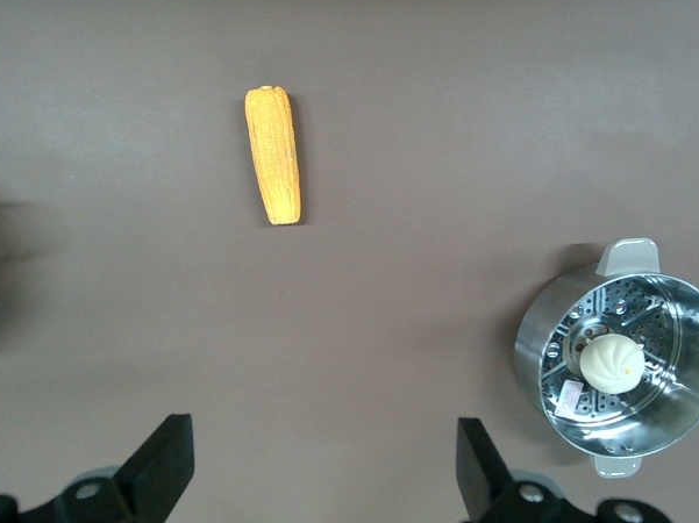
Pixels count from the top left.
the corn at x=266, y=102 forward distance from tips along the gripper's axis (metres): 0.353
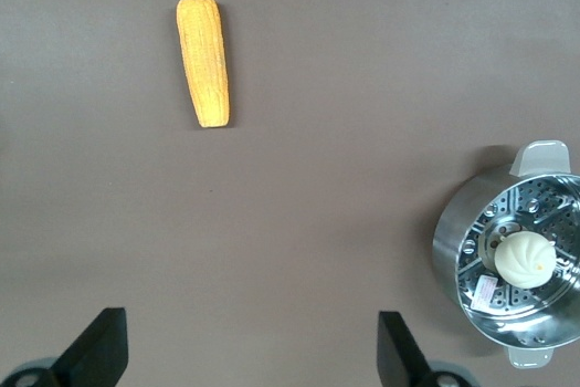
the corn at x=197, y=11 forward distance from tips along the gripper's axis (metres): 0.353
